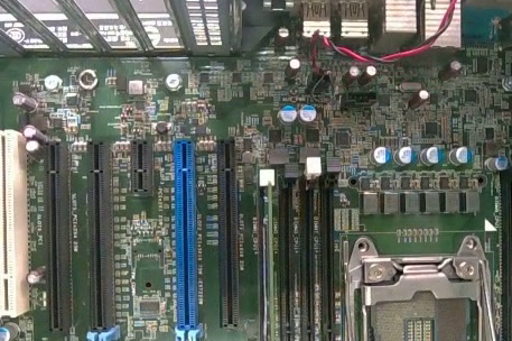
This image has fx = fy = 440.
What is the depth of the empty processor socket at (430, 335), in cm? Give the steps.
Physical span ≈ 7.2 cm
Edges: (351, 336), (487, 335)
Span in the image = √((487 - 351)² + (336 - 335)²) = 136 px
Depth = focal length · physical span / span in the image = 440 · 7.2 / 136 = 23.3 cm
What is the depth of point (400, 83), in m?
0.222
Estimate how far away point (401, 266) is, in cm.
22.1
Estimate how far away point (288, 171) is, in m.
0.202
